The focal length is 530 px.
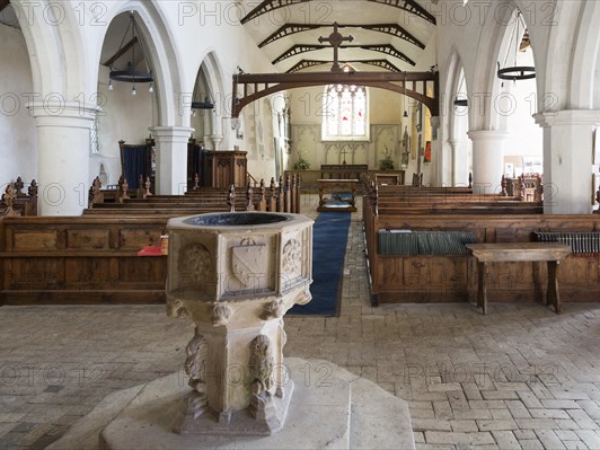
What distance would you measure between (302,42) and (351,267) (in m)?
15.5

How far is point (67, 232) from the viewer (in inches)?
212

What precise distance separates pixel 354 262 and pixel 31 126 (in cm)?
815

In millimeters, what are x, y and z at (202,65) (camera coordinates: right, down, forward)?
(-2493, -4060, 13489)

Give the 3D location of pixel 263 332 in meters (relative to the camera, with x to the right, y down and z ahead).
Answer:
(-0.17, 0.51, 2.52)

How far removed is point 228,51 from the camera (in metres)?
14.4

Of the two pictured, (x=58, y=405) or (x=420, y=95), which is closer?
(x=58, y=405)

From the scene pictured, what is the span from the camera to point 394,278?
5459mm

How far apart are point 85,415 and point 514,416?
2.35 meters

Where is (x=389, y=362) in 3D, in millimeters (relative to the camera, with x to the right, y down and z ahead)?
(636, 977, 3778)

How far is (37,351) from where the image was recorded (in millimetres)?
3982

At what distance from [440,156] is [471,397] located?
10929 millimetres

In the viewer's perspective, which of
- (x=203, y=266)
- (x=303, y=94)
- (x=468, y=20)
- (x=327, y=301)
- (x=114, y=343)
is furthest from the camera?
(x=303, y=94)

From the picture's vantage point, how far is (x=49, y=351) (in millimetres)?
3984

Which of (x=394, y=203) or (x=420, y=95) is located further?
(x=420, y=95)

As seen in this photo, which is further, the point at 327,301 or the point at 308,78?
the point at 308,78

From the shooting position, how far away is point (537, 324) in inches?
184

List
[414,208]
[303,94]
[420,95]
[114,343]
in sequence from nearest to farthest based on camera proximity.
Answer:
[114,343] < [414,208] < [420,95] < [303,94]

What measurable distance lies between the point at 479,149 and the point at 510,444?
772 centimetres

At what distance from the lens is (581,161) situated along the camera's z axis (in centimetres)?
614

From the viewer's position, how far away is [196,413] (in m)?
2.42

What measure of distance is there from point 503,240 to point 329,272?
7.55 ft

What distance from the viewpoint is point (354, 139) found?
27097 millimetres
